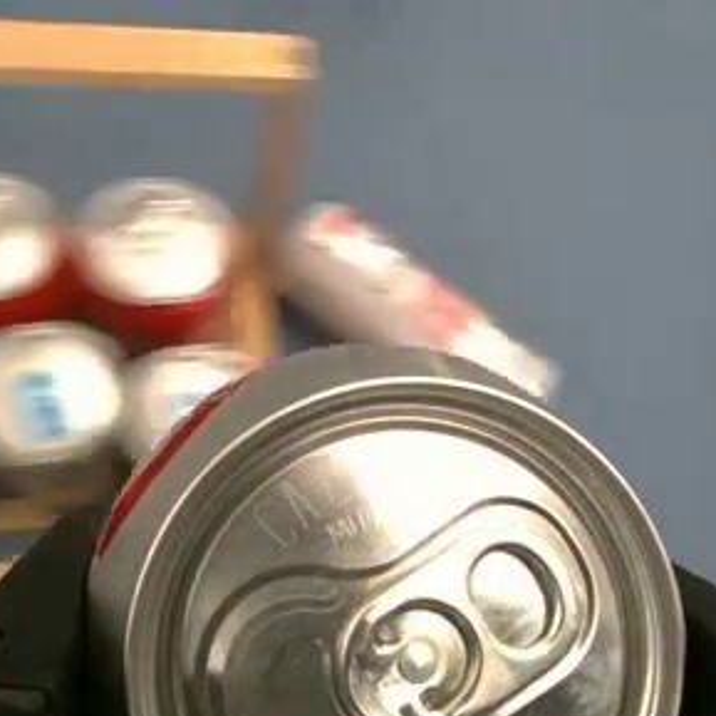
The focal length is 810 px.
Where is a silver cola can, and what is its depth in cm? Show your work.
Location: (390, 618)
Opposite edges: (92, 619), (680, 619)
Size in pixels = 680 - 92 = 588 px
True size ≈ 5.7 cm
Depth = focal length * true size / size in pixels = 810 * 5.7 / 588 = 7.9 cm
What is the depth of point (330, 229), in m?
0.408
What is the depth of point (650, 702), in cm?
7.8
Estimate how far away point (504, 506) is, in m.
0.080
